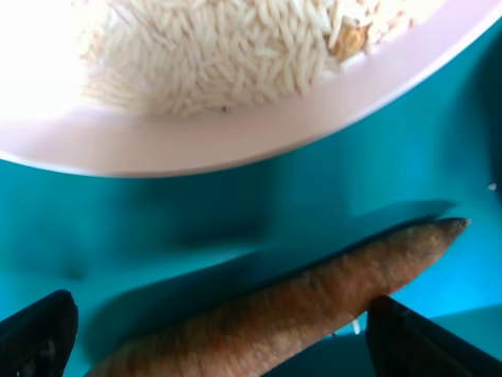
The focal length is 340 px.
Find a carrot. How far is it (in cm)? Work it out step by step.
Pixel: (236, 340)
Edge pixels: (273, 286), (300, 351)
Span in the image = sqrt((300 - 273)**2 + (351 - 286)**2) = 70 px
Actual span ~ 2.0 cm
Distance = focal length * actual span / span in the image = 340 * 2.0 / 70 = 9.7 cm
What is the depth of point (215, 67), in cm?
8.0
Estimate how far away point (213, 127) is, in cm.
8.0
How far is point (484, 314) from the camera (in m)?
0.11
